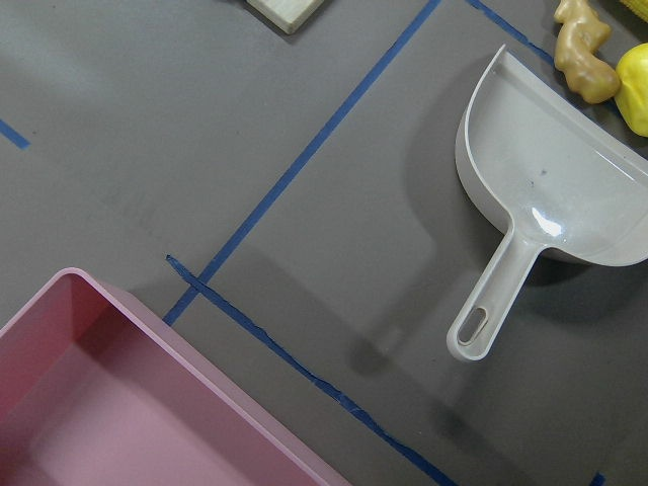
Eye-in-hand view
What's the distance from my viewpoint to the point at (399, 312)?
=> ~433 mm
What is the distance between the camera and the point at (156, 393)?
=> ~404 mm
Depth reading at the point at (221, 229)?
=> ~433 mm
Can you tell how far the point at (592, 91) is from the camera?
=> ~463 mm
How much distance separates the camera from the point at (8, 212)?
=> ~421 mm
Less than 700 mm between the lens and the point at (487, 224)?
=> Yes
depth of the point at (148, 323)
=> ~342 mm
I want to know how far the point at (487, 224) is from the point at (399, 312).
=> ~121 mm
